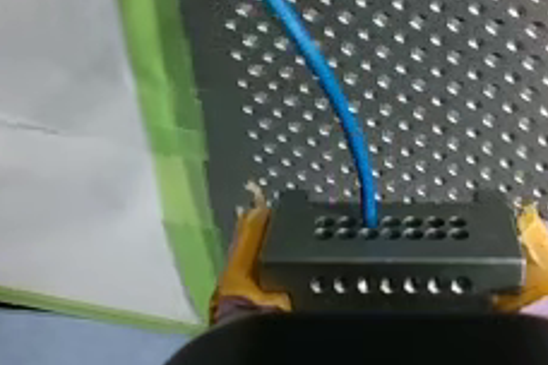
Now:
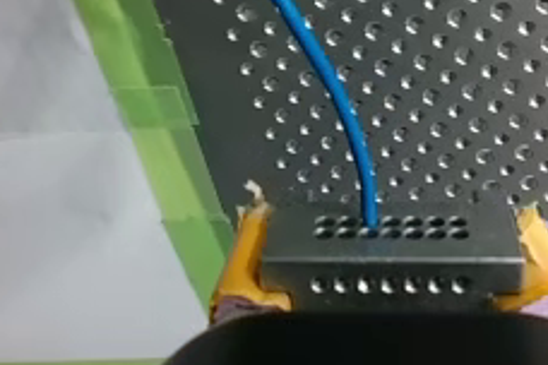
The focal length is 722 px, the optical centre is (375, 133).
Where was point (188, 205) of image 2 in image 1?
[187, 214]
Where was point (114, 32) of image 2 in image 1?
[154, 84]
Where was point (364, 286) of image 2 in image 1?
moved
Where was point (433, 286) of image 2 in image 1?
moved
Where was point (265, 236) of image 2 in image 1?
on the gripper
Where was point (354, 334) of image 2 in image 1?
on the gripper
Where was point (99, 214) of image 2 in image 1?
[112, 203]
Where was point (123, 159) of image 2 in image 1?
[141, 170]
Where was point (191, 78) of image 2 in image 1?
[209, 129]
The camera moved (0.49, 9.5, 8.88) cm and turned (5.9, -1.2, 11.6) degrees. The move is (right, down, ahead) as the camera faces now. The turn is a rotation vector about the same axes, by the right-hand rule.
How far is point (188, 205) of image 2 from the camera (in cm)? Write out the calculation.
Same point in image 1: (187, 214)
Lens distortion: small
Without the rotation = (187, 214) rotated by (-5.9, 1.2, -11.6) degrees = (227, 325)
Shift in y = 325 - 205 = 120 px
Pixels from centre = 325 - 133 = 192 px
Depth = (focal length × move down - pixels from centre × move ahead) / shift = (722 × 9.5 - 192 × 8.88) / 120 = (6859 - 1704.96) / 120 = 5154.04 / 120 = 43.0 cm
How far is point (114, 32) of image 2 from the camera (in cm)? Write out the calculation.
Same point in image 1: (154, 84)
Lens distortion: small
Without the rotation = (154, 84) rotated by (-5.9, 1.2, -11.6) degrees = (172, 202)
Shift in y = 202 - 32 = 170 px
Pixels from centre = 202 - 133 = 69 px
Depth = (focal length × move down - pixels from centre × move ahead) / shift = (722 × 9.5 - 69 × 8.88) / 170 = (6859 - 612.72) / 170 = 6246.28 / 170 = 36.7 cm
